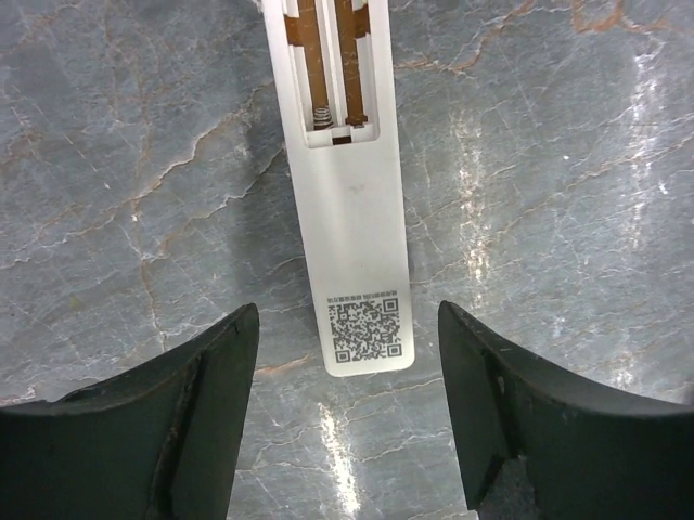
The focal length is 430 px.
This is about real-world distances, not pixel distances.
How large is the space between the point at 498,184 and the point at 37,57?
164 millimetres

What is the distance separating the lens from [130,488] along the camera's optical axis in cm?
6.5

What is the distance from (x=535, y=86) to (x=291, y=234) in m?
0.102

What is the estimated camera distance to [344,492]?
0.218 meters

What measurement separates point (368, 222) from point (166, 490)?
0.307 ft

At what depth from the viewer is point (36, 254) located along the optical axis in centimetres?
16.3

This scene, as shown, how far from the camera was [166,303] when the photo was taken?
173 mm

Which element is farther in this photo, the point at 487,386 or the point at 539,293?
the point at 539,293

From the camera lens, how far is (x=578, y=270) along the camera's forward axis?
0.175 metres

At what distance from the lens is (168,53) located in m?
0.139

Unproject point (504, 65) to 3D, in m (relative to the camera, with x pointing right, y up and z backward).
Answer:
(0.051, 0.067, -0.144)

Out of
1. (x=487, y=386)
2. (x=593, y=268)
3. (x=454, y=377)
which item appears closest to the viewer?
(x=487, y=386)

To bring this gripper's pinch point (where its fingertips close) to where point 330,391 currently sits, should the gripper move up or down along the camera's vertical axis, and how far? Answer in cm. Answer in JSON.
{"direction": "down", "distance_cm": 4.0}

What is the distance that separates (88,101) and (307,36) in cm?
8.0

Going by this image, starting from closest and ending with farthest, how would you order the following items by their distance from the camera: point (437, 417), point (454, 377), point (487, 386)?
point (487, 386), point (454, 377), point (437, 417)

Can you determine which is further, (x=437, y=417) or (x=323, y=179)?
(x=437, y=417)

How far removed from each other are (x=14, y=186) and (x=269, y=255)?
95mm

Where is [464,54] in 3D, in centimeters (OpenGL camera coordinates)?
(3.7, 6.9, -14.2)

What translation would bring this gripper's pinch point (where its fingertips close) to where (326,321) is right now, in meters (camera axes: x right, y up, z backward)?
(-0.007, -0.002, -0.006)

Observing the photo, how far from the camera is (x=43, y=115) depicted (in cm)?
14.5

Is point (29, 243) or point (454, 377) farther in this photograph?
point (29, 243)

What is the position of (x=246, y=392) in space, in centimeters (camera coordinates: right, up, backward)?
(-3.4, -4.2, -13.4)

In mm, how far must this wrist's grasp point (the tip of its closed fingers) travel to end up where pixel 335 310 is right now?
6

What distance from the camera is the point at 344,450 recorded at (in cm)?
20.7

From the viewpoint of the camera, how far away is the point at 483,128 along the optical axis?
152 mm

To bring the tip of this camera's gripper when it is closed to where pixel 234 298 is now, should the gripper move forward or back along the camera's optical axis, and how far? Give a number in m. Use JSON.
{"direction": "forward", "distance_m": 0.024}
